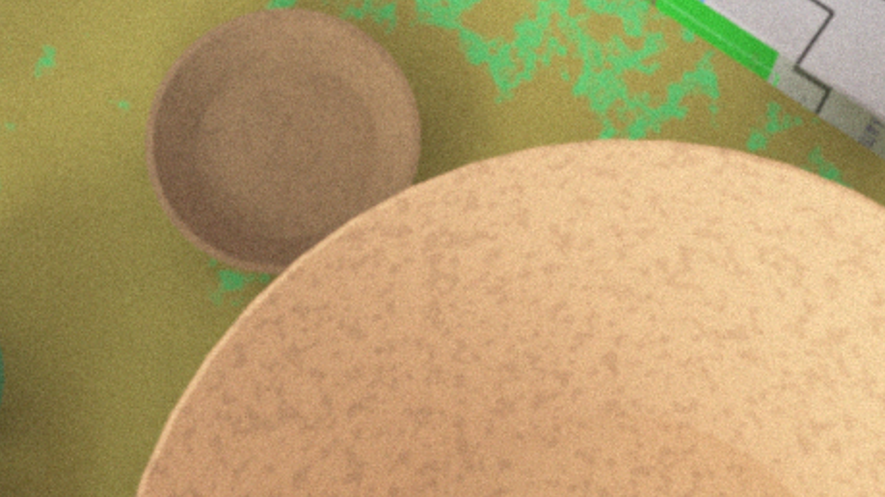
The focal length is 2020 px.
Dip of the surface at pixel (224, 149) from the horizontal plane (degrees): 0 degrees
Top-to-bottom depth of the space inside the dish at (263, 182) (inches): 0.4 inches
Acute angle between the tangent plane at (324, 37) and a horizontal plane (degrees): 50 degrees
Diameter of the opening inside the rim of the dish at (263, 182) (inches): 2.2 inches
